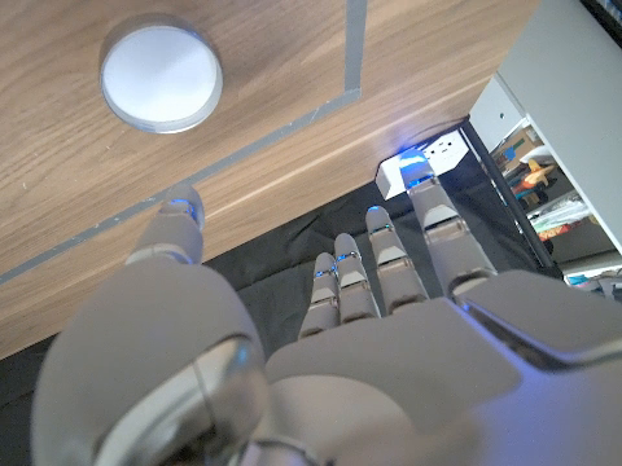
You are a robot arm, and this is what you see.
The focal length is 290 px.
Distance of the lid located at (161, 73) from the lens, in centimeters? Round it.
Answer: 20 cm or so.
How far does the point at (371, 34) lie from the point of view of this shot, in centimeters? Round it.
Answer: I'd say 25 cm.
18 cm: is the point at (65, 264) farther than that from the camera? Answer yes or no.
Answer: yes
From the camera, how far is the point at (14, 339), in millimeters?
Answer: 491 mm or so.
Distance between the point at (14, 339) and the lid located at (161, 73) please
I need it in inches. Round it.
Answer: I get 25 in.
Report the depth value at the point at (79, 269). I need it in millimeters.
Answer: The depth is 374 mm.
